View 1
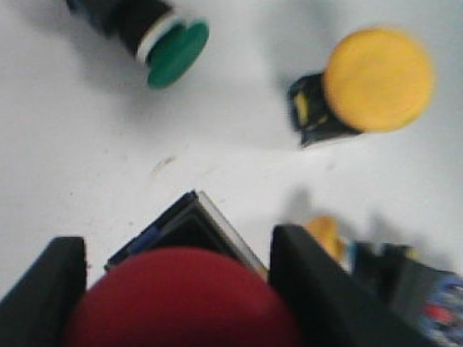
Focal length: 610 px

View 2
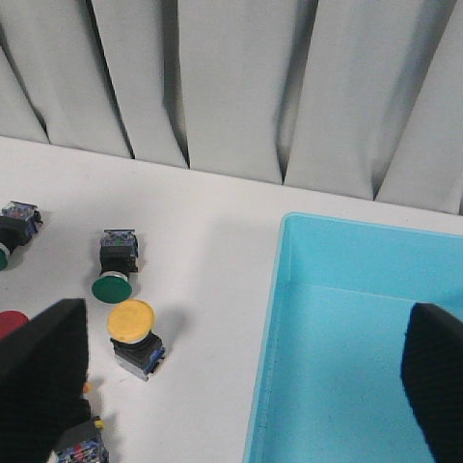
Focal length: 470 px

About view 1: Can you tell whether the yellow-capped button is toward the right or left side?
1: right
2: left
1
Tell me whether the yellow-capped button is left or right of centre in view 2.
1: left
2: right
1
